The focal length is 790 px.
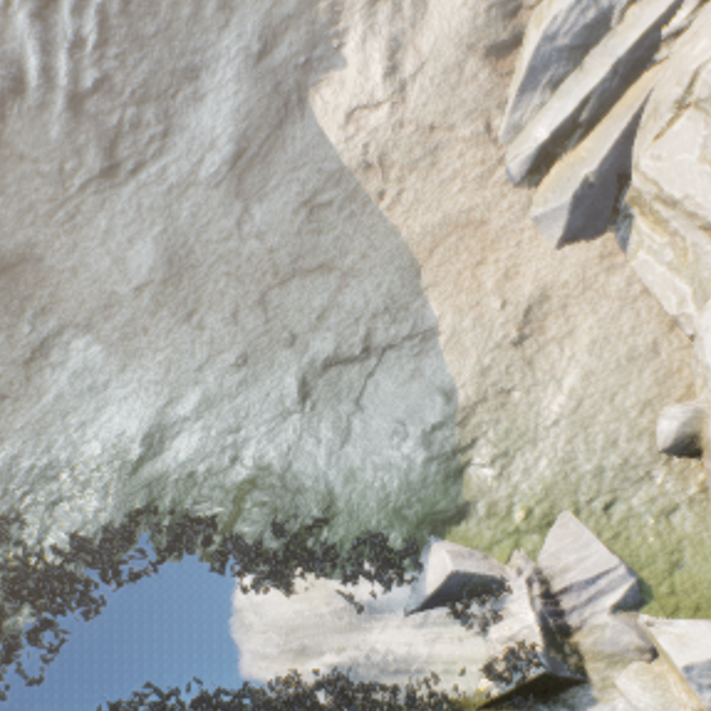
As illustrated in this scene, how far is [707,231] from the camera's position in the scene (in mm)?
15263

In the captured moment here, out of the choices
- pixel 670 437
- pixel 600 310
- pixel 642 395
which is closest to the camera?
pixel 670 437

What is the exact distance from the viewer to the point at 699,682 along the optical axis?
1010cm

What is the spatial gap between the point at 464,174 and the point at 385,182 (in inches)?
82.8

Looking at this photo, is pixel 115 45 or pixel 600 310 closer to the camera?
pixel 600 310

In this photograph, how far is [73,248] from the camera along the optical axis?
23.0m

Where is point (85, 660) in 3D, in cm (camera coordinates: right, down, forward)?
(-516, 585, 1442)

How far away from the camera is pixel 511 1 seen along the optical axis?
72.8 feet

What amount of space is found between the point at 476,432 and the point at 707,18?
9.56m

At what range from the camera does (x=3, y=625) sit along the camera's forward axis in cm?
1557

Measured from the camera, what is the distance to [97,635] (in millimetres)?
14766

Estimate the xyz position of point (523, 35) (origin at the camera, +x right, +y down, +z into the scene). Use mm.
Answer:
(4289, -8055, 21512)

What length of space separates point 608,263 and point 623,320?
157cm

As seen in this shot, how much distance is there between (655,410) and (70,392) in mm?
13785

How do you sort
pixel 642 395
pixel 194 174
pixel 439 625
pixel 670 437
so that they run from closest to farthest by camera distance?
1. pixel 439 625
2. pixel 670 437
3. pixel 642 395
4. pixel 194 174

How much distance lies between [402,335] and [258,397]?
3538 millimetres

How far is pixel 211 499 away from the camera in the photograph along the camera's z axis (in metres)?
16.4

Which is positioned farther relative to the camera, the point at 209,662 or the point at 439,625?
the point at 209,662

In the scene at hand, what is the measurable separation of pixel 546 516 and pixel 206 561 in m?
6.62

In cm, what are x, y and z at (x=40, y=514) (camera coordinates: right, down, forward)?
(-713, 365, 1742)

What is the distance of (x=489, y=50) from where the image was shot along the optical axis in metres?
21.6

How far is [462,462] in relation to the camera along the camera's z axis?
592 inches
